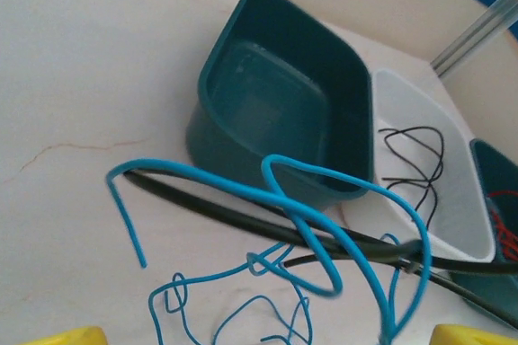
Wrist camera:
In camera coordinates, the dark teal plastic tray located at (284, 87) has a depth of 41.2 centimetres.
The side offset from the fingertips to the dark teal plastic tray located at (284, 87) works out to 2.2 centimetres right.
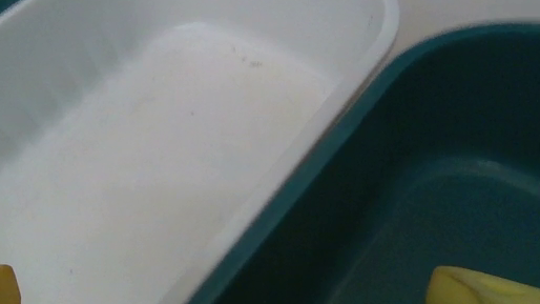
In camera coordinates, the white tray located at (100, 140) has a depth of 22.2 centimetres.
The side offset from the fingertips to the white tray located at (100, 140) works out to 6.5 centimetres left.
